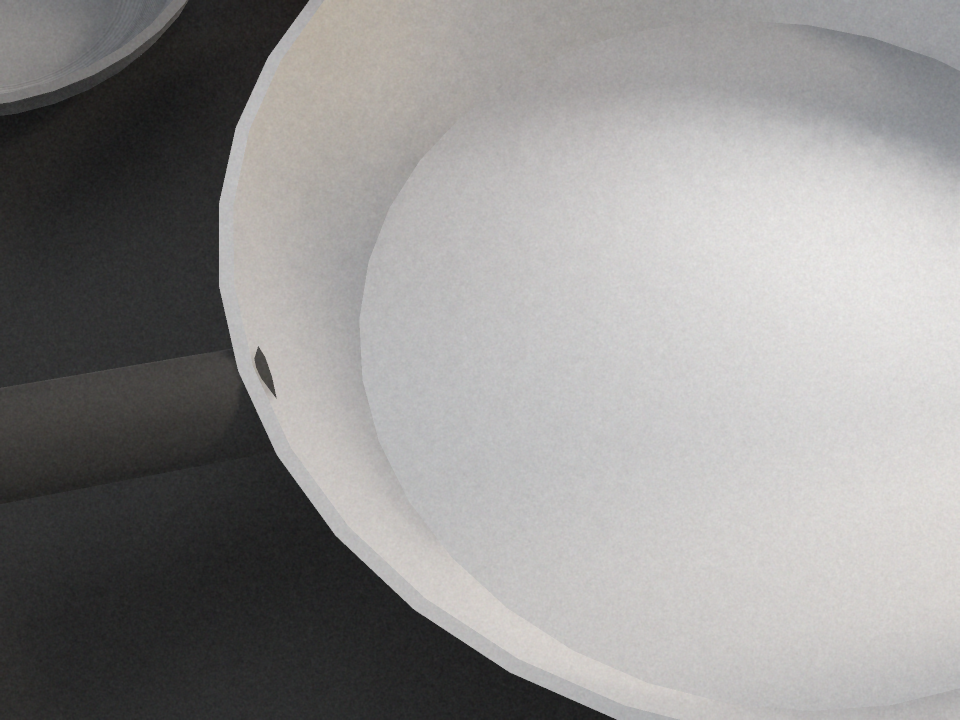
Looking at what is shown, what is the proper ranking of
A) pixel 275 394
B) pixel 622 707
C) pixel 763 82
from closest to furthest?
pixel 622 707 → pixel 275 394 → pixel 763 82

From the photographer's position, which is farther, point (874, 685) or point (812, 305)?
point (812, 305)

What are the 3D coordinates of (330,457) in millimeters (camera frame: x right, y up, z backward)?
(-30, -19, -372)

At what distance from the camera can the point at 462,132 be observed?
454mm

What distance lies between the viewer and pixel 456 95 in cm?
45.4

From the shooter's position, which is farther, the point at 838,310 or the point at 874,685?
the point at 838,310

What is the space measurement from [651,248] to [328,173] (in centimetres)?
7.6

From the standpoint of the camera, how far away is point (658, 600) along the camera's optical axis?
1.262ft

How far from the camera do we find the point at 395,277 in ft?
1.409

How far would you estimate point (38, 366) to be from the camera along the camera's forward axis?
1.379 ft

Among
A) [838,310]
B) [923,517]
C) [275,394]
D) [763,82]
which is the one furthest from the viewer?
[763,82]

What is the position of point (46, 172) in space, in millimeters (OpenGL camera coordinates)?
(-104, 45, -451)

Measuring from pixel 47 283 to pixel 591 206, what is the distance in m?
0.127

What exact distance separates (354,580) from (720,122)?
0.486 ft

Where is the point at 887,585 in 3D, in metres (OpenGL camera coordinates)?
(0.084, -0.046, -0.387)

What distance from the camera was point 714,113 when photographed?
0.457 m

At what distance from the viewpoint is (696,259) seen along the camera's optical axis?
0.433 m

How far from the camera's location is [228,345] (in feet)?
1.390

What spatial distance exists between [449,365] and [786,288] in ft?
0.260

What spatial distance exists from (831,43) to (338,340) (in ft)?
0.500

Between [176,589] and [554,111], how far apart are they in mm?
151

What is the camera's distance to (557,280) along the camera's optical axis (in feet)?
1.408

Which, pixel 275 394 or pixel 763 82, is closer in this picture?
pixel 275 394
